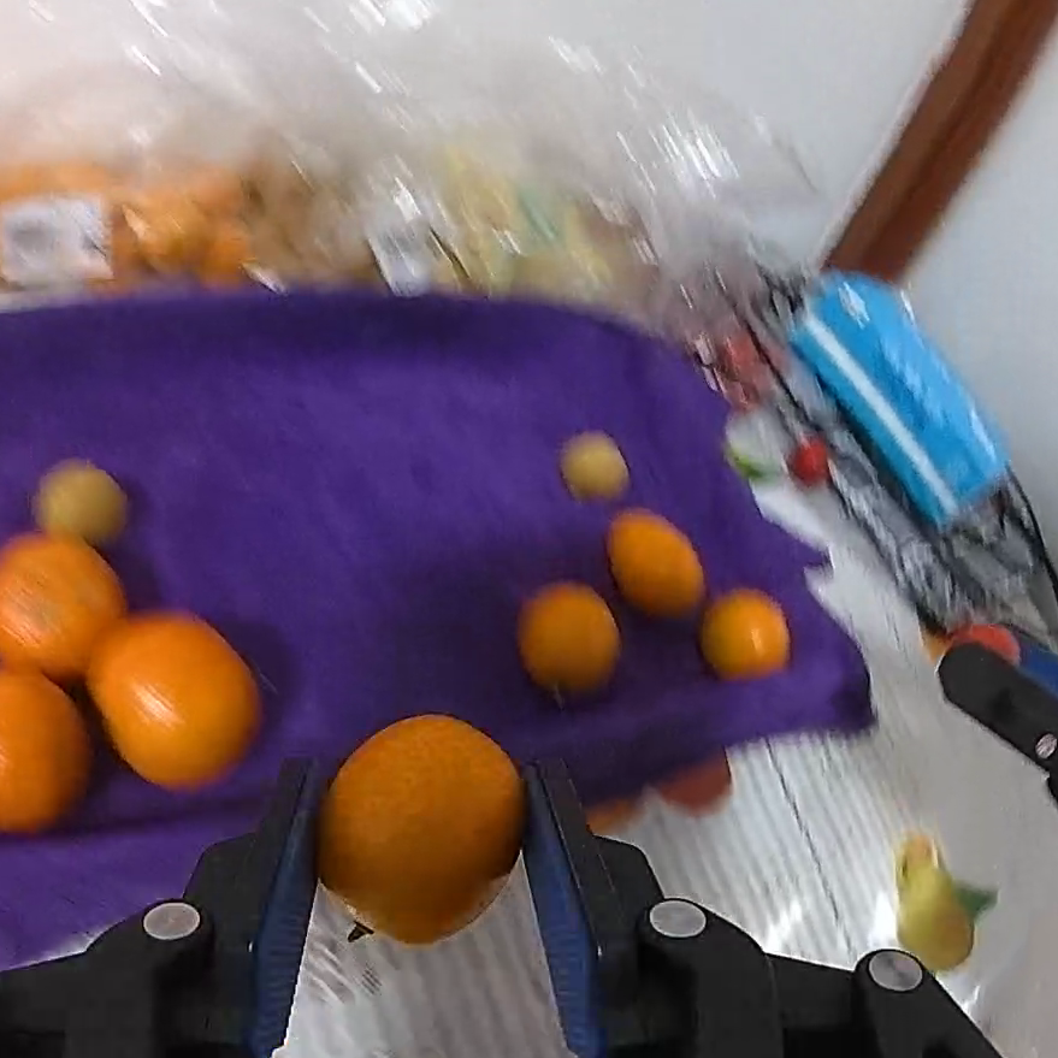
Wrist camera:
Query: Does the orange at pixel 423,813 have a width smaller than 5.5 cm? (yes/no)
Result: yes
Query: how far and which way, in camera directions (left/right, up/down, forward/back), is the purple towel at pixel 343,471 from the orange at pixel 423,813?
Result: left: 2.9 cm, up: 7.7 cm, forward: 17.1 cm
